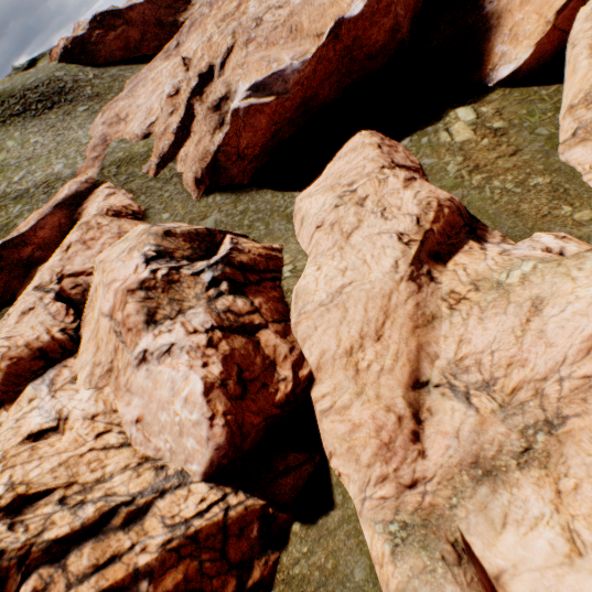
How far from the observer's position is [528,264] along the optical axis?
591 inches

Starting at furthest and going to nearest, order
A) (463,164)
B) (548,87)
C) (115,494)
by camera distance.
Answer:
(548,87) → (463,164) → (115,494)

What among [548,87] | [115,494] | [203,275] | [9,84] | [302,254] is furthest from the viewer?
[9,84]

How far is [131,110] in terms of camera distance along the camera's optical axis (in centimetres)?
4322

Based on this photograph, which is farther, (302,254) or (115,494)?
(302,254)

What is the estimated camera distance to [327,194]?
2324 cm

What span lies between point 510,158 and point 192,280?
2261 cm

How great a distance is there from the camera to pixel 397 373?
50.6ft

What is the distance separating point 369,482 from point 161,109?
40879 millimetres

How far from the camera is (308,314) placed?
1834 centimetres

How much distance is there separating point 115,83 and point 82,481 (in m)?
56.5

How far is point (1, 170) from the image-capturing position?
43537mm

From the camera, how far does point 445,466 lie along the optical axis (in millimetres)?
13724

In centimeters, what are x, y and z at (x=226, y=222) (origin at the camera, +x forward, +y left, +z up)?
(2847, 549, 590)

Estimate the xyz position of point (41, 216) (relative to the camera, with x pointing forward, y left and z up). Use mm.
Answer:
(31526, 21922, 6850)

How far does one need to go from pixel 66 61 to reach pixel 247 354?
6658cm

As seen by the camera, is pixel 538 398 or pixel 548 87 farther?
pixel 548 87

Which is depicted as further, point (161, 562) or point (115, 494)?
point (115, 494)

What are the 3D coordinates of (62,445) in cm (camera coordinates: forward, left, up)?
(1676, 1069, -689)

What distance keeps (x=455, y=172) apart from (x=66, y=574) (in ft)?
94.6

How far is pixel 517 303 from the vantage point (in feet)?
46.8

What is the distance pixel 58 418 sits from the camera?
1902 centimetres

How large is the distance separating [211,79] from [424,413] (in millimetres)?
37217
